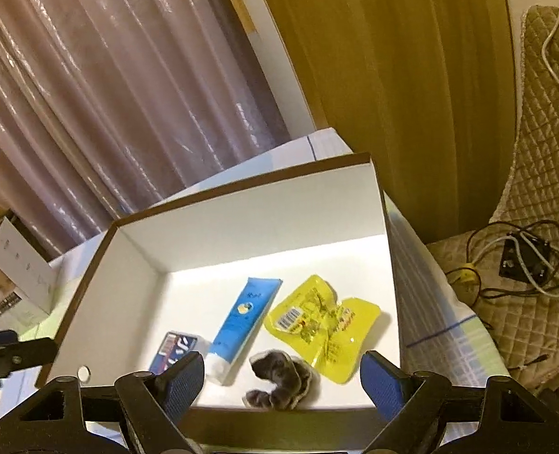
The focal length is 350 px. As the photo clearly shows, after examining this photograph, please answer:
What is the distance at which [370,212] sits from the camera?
1.249 ft

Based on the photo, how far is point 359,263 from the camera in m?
0.388

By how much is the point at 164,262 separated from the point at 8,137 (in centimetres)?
135.4

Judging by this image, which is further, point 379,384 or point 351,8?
point 351,8

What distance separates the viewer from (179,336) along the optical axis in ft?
1.200

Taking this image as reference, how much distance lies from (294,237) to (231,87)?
115.3cm

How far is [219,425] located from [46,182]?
158.6cm

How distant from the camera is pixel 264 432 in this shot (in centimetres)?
21.7

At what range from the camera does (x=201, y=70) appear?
1313mm

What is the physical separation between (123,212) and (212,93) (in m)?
0.692

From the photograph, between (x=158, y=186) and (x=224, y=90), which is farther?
(x=158, y=186)

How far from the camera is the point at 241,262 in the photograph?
0.461 metres

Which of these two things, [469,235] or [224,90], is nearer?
[469,235]

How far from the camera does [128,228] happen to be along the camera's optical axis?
0.444m

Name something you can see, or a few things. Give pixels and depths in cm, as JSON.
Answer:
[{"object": "mauve curtain", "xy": [68, 89], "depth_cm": 121.0}]

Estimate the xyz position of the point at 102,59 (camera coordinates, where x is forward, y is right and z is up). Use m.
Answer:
(1.199, -0.715, 0.714)

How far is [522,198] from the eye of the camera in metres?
0.672

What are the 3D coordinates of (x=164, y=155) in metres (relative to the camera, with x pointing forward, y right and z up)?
(1.539, -0.523, 0.339)
